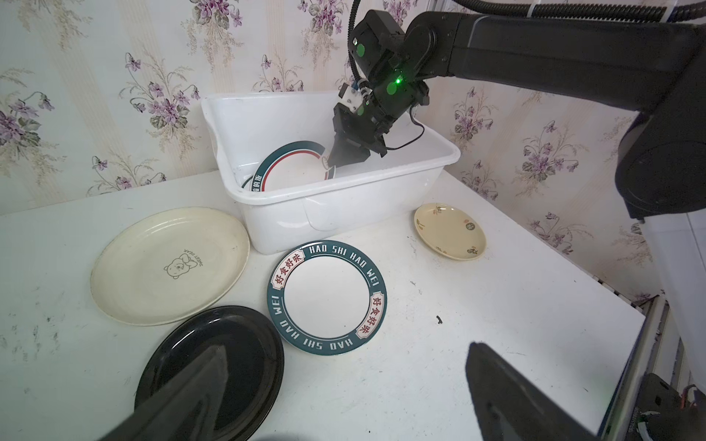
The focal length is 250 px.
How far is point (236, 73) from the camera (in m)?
0.522
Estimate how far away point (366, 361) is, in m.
0.333
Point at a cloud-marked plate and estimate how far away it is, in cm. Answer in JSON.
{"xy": [292, 166], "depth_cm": 47.2}
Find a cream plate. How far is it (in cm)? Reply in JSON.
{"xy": [447, 228], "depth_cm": 53.6}
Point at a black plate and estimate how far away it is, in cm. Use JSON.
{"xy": [234, 326], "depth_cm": 32.2}
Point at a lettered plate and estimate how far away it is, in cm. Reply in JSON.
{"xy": [327, 294], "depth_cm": 38.5}
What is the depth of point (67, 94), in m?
0.399
